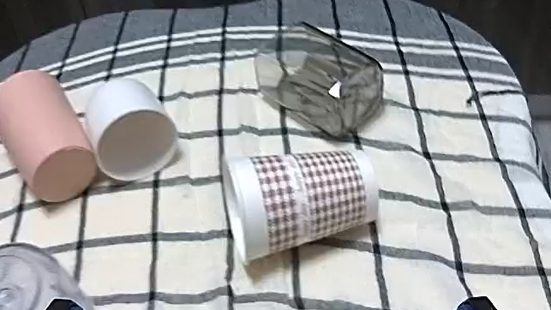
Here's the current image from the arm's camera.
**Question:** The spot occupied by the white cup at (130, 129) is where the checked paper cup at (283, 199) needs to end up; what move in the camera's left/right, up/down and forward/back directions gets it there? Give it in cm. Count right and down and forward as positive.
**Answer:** -11.4, -4.7, 7.2

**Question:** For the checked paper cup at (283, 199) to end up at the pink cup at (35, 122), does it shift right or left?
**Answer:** left

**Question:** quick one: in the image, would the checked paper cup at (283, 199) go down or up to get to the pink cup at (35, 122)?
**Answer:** up

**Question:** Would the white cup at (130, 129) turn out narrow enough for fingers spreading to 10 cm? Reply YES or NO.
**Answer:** YES

